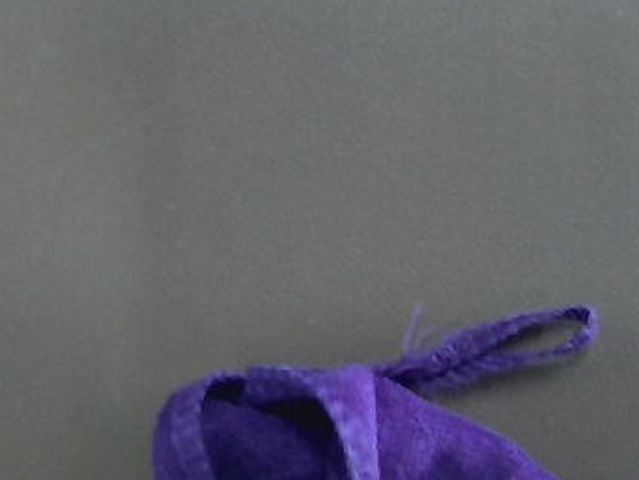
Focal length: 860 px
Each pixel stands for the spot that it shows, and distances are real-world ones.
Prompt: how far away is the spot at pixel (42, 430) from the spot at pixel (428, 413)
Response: About 8.4 cm.

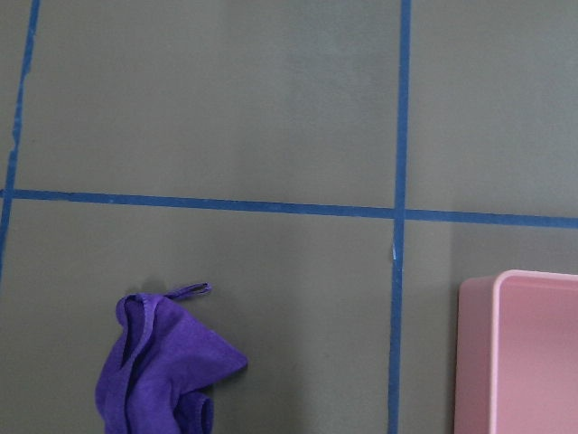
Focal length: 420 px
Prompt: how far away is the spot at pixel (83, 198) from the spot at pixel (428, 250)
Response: About 34.9 cm.

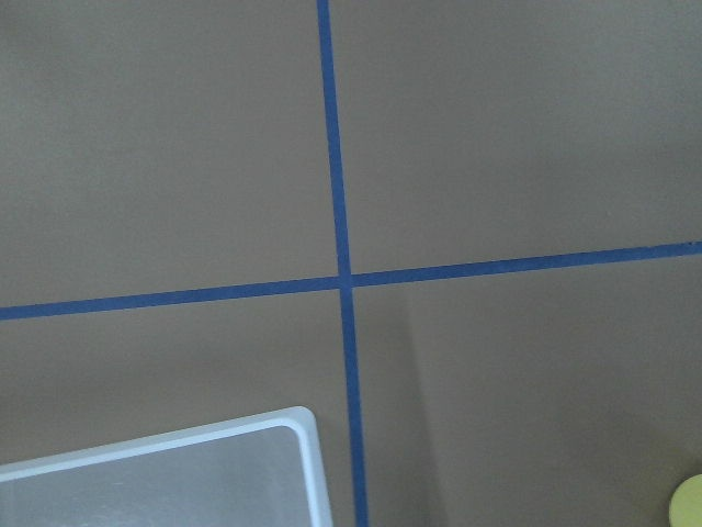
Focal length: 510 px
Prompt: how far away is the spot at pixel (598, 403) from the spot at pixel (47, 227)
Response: About 43.4 cm.

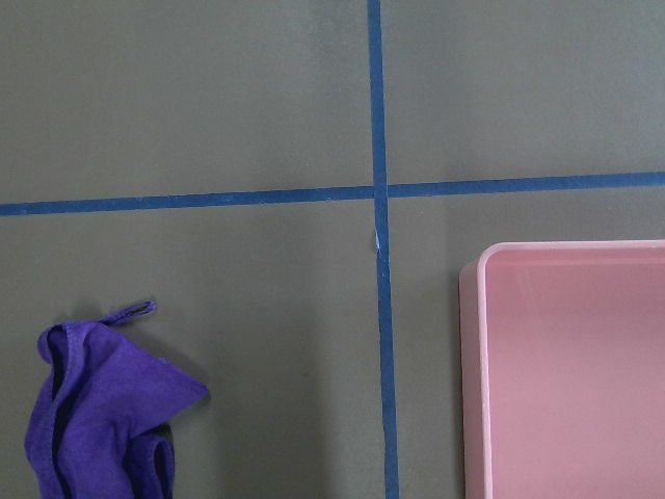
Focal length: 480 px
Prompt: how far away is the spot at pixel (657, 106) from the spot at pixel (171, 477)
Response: About 46.6 cm.

